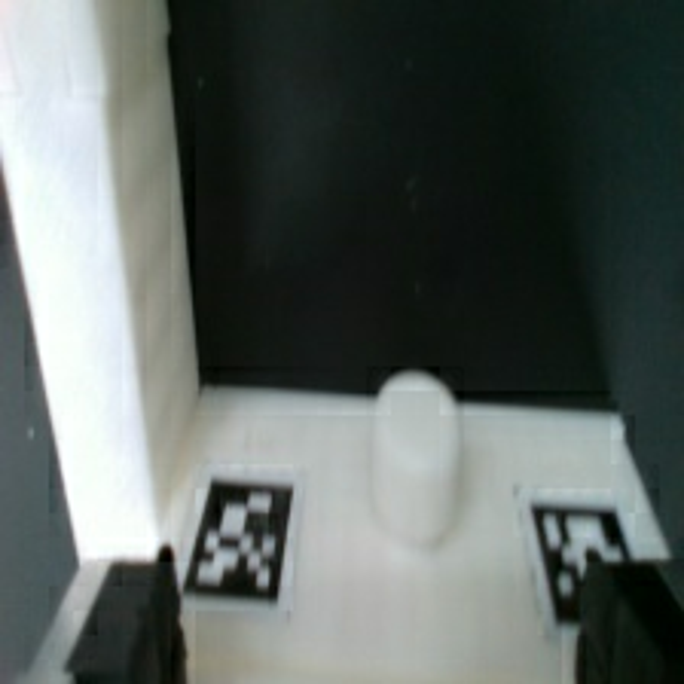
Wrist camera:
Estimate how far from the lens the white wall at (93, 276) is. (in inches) Roughly 3.7 in.
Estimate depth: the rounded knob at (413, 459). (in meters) 0.101 m, roughly.
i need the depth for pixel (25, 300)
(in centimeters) Around 12.8 cm.
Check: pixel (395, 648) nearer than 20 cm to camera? yes
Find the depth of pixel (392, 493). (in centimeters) Looks like 10.5 cm.
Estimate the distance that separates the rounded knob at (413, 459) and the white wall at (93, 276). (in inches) My estimate is 2.6 in.
